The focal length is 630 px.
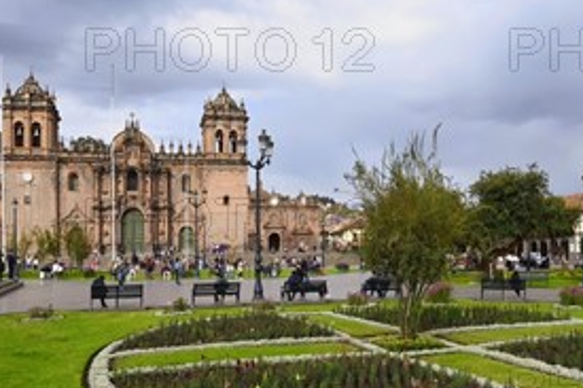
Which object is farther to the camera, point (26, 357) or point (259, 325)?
point (259, 325)

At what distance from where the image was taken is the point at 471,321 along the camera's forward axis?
50.8 ft

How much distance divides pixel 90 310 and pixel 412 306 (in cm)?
1176

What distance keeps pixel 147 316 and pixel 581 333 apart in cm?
1158

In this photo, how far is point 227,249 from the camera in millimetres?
73465

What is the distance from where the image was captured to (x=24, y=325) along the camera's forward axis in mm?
15989

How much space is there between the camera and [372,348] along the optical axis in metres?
12.0

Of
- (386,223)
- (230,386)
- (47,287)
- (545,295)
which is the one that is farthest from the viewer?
(47,287)

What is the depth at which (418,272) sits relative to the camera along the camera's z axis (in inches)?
504

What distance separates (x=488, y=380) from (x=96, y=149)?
72900 mm

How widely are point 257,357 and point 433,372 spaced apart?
11.1 feet

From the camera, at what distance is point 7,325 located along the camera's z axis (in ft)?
52.4

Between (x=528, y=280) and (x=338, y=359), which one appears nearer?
(x=338, y=359)

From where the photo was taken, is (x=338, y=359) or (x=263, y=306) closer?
(x=338, y=359)

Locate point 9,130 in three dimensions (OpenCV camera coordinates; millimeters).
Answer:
(-31371, -6742, 71409)

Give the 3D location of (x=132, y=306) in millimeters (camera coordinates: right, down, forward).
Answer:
(-5617, 4014, 21823)

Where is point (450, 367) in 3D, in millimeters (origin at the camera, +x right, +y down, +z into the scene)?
(2638, 2901, 10128)

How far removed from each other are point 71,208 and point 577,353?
68710 millimetres

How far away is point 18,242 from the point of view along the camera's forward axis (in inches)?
2726

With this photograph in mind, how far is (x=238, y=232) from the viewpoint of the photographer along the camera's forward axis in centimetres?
7586

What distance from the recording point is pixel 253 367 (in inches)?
367

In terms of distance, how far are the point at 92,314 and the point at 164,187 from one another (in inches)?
2285

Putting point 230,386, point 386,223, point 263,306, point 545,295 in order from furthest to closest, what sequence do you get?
point 545,295 → point 263,306 → point 386,223 → point 230,386
